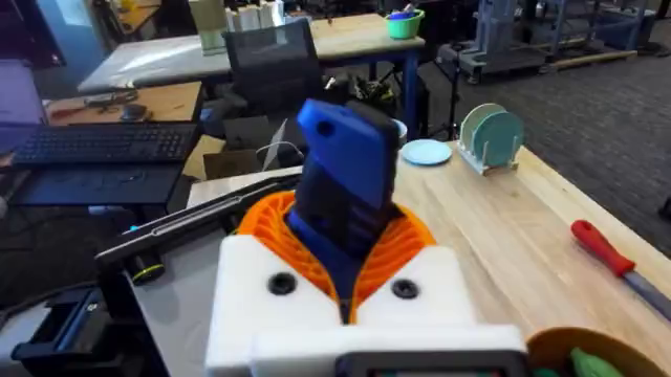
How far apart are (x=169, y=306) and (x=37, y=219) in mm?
2741

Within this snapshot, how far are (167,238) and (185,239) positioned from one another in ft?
0.044

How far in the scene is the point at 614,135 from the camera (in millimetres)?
2683

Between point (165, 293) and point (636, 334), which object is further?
point (636, 334)

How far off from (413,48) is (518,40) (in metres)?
2.425

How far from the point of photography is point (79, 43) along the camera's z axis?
255.3 centimetres

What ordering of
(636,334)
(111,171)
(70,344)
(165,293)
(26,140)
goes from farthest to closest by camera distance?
(26,140), (111,171), (636,334), (70,344), (165,293)

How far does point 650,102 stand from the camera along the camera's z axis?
3.094 metres

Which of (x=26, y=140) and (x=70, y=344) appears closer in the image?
(x=70, y=344)

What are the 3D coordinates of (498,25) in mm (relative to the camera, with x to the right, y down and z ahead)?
(1398, -1391, 3385)

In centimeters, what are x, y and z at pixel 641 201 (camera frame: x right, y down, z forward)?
(163.7, 10.3, 208.3)

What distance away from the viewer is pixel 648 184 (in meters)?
2.202

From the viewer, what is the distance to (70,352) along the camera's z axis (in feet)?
0.999

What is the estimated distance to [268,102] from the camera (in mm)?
2003

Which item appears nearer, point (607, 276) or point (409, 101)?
point (607, 276)

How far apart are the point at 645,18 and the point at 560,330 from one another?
4836 mm

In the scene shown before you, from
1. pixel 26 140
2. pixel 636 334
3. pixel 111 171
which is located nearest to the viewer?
pixel 636 334

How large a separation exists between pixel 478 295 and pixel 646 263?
26.9 cm

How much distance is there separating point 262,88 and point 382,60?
2.109 feet

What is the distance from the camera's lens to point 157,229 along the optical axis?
0.249 metres

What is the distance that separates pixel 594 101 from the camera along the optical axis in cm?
318.3

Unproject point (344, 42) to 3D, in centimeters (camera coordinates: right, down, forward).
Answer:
(2.3, -75.9, 207.0)

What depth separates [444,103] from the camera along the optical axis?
318.4cm
